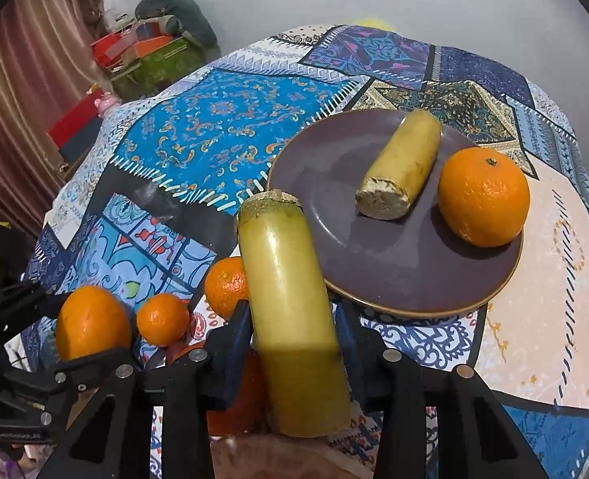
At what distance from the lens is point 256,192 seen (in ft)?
0.60

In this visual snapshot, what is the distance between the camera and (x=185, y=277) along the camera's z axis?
15.6 cm

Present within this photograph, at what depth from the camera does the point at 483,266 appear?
123mm

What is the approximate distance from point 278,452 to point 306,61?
0.45m

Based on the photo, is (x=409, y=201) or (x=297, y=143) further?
(x=297, y=143)

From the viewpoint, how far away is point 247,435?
87 mm

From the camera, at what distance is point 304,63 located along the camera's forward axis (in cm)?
33.0

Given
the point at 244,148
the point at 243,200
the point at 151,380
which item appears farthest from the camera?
the point at 244,148

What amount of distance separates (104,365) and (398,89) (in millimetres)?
421

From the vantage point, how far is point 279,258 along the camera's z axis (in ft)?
0.34

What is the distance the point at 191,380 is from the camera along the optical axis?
6.2 centimetres

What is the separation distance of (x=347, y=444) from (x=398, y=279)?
0.307 ft

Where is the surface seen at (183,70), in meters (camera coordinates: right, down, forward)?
(-0.628, -0.973, 1.101)

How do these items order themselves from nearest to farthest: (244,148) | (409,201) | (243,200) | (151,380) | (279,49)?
(151,380) < (409,201) < (243,200) < (244,148) < (279,49)

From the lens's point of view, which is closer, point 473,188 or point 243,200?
point 473,188

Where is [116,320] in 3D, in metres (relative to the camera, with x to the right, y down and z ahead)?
(-0.104, 0.046, 0.114)

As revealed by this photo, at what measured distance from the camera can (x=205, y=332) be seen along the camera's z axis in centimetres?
13.6

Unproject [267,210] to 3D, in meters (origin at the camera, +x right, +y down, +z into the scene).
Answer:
(-0.012, -0.013, 0.110)

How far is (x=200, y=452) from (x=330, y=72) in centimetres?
41.8

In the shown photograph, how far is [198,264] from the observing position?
158 mm

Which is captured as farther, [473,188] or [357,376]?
[473,188]

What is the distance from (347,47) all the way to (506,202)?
39.3 centimetres

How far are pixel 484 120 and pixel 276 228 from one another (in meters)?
0.32
